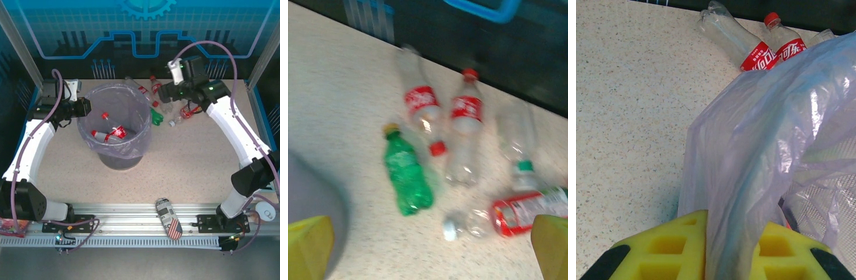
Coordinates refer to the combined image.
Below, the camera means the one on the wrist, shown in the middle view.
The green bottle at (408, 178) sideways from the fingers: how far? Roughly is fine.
left by 4 cm
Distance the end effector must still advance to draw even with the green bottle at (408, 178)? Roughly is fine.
approx. 23 cm
